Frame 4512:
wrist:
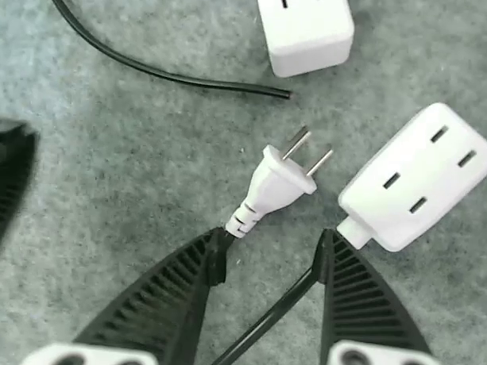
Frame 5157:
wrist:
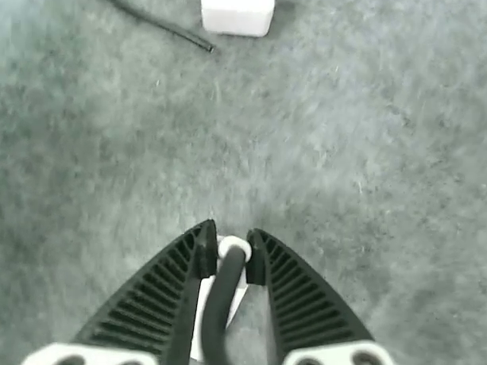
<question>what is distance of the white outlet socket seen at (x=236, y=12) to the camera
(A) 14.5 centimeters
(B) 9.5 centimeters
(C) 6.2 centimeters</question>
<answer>(A) 14.5 centimeters</answer>
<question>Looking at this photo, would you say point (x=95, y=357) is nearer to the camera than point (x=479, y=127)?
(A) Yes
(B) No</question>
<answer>(A) Yes</answer>
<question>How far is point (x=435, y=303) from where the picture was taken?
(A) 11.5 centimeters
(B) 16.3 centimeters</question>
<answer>(B) 16.3 centimeters</answer>
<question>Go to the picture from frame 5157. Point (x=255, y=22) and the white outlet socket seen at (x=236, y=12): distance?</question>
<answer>0.9 centimeters</answer>
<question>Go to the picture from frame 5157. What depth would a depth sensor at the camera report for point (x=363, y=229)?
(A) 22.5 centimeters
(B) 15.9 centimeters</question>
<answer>(B) 15.9 centimeters</answer>
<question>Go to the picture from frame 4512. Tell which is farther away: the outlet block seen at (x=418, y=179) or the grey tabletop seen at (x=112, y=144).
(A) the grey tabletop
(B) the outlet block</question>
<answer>(A) the grey tabletop</answer>
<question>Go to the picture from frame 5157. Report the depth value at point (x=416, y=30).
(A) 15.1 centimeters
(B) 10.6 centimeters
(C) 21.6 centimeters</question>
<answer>(A) 15.1 centimeters</answer>
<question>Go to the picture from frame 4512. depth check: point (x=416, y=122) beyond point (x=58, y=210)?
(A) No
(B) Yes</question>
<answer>(A) No</answer>
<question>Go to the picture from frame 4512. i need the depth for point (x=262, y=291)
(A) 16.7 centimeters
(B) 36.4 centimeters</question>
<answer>(A) 16.7 centimeters</answer>
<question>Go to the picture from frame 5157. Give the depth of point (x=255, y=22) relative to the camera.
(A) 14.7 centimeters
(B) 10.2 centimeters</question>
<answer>(A) 14.7 centimeters</answer>
